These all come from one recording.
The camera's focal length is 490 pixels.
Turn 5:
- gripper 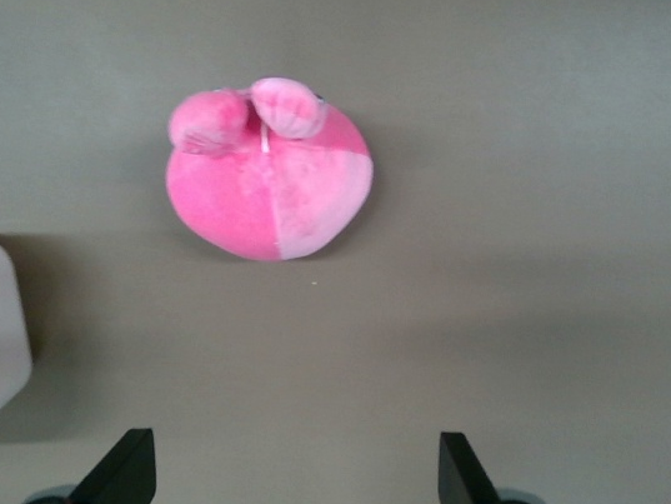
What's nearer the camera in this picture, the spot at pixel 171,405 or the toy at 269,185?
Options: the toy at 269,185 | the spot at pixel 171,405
the toy at 269,185
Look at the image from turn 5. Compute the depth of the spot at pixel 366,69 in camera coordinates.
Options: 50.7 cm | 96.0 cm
50.7 cm
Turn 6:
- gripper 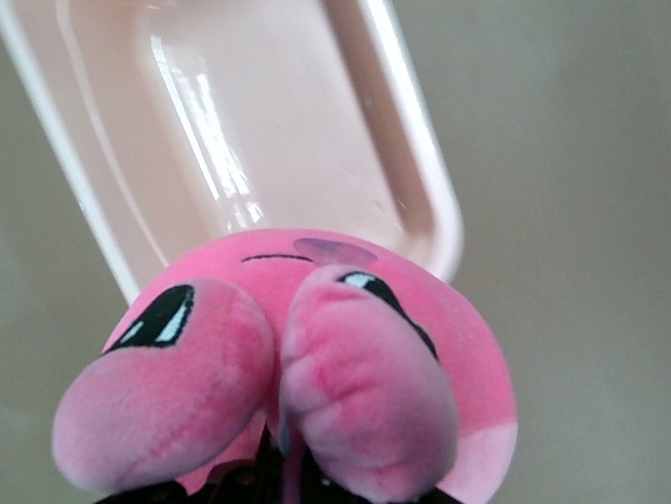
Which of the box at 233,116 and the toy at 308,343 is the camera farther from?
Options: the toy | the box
the box
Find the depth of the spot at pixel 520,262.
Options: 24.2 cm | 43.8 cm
43.8 cm
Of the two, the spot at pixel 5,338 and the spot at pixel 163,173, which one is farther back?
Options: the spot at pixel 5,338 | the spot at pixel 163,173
the spot at pixel 5,338
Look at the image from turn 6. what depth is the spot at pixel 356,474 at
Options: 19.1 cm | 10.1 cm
10.1 cm
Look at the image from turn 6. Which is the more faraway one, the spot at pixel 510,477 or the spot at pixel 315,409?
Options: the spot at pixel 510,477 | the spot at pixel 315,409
the spot at pixel 510,477
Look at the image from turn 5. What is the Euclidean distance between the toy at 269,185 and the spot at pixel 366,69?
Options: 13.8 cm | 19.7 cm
19.7 cm
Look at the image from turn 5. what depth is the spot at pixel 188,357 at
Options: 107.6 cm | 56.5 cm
56.5 cm
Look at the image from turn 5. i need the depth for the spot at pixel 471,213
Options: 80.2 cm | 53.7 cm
53.7 cm
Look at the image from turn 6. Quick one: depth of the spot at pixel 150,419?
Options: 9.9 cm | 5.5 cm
9.9 cm
